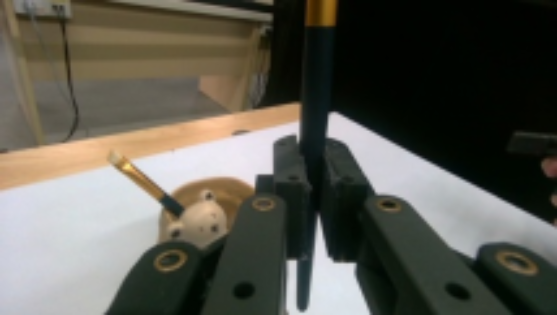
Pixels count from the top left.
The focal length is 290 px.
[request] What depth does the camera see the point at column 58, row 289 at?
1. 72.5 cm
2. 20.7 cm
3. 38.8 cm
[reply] 2
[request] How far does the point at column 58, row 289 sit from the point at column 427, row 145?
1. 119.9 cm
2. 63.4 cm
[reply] 1
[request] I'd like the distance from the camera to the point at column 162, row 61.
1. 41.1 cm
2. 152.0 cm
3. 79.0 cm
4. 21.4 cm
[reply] 2
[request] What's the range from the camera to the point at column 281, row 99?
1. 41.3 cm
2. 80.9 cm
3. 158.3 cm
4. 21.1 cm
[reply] 3
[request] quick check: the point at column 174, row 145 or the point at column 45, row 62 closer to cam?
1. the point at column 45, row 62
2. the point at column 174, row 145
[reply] 2
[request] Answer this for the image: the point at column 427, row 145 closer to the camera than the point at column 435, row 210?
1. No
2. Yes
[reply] 1
